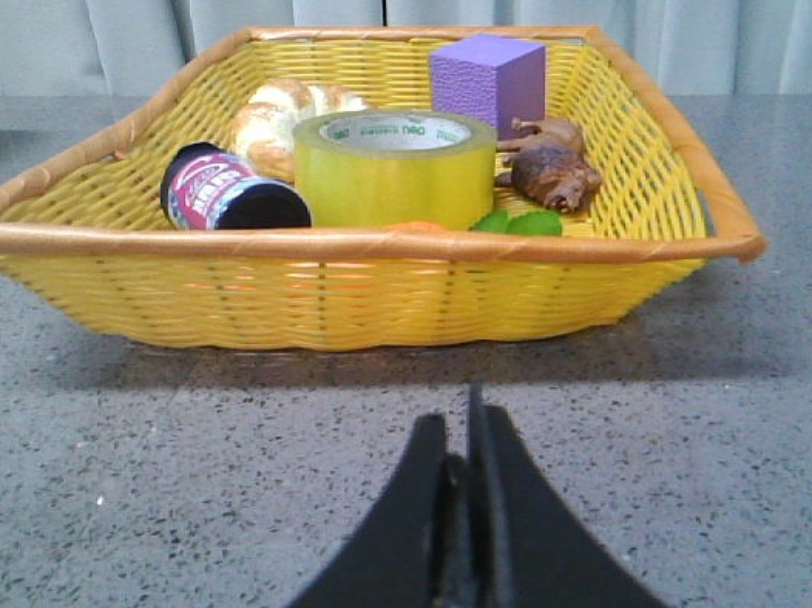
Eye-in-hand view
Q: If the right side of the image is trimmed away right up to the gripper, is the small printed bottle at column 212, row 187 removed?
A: no
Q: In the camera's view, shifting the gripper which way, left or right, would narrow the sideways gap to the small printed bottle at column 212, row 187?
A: left
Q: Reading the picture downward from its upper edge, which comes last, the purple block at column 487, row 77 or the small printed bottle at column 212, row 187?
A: the small printed bottle
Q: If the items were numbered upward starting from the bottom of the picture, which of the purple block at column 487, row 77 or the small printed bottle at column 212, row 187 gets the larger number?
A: the purple block
